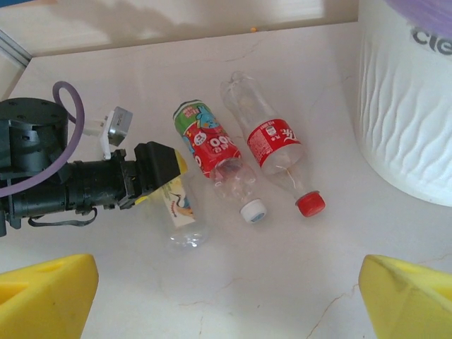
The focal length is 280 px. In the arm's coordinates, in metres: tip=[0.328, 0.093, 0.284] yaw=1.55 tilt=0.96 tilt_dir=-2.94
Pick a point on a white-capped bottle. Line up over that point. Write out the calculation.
White-capped bottle: pixel (236, 187)
Where the gripper would land: (295, 294)
Offset right in the image ≈ -0.067 m
Offset up in the image ≈ 0.142 m
Image right, in the arm's axes = (cos(yaw), sin(yaw)) = (cos(1.55), sin(1.55)) = (0.021, 1.000)
Image up, in the arm's axes = (-sin(yaw), cos(yaw)) = (-1.000, 0.021)
Move = offset right × image right + offset up × image up = -0.067 × (0.021, 1.000) + 0.142 × (-1.000, 0.021) = (-0.143, -0.064) m
Goal = tip + move = (0.328, 0.093) + (-0.143, -0.064) = (0.185, 0.029) m
Distance to move = √((-0.143)² + (-0.064)²) = 0.157 m
Lined up to begin with (within 0.02 m)? 0.157 ≥ 0.02, so no
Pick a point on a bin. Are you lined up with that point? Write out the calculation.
Bin: pixel (402, 106)
Where the gripper would land: (295, 294)
Offset right in the image ≈ 0.106 m
Offset up in the image ≈ 0.124 m
Image right, in the arm's axes = (cos(yaw), sin(yaw)) = (cos(1.55), sin(1.55)) = (0.021, 1.000)
Image up, in the arm's axes = (-sin(yaw), cos(yaw)) = (-1.000, 0.021)
Move = offset right × image right + offset up × image up = 0.106 × (0.021, 1.000) + 0.124 × (-1.000, 0.021) = (-0.122, 0.109) m
Goal = tip + move = (0.328, 0.093) + (-0.122, 0.109) = (0.206, 0.202) m
Distance to move = √((-0.122)² + 0.109²) = 0.164 m
Lined up (within 0.02 m)? 0.164 ≥ 0.02, so no
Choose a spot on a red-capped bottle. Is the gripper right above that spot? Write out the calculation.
Red-capped bottle: pixel (275, 145)
Where the gripper would land: (295, 294)
Offset right in the image ≈ -0.002 m
Offset up in the image ≈ 0.169 m
Image right, in the arm's axes = (cos(yaw), sin(yaw)) = (cos(1.55), sin(1.55)) = (0.021, 1.000)
Image up, in the arm's axes = (-sin(yaw), cos(yaw)) = (-1.000, 0.021)
Move = offset right × image right + offset up × image up = -0.002 × (0.021, 1.000) + 0.169 × (-1.000, 0.021) = (-0.169, 0.002) m
Goal = tip + move = (0.328, 0.093) + (-0.169, 0.002) = (0.159, 0.095) m
Distance to move = √((-0.169)² + 0.002²) = 0.169 m
Lined up (within 0.02 m)? 0.169 ≥ 0.02, so no
